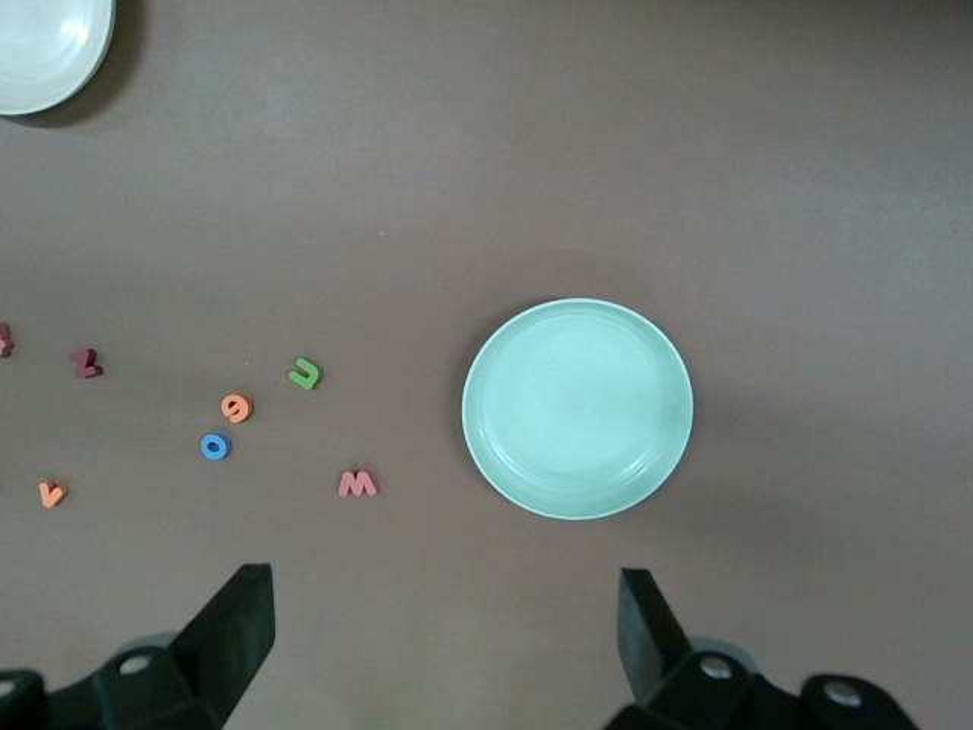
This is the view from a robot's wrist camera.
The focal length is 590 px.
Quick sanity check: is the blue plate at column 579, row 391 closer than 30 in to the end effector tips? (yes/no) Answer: Yes
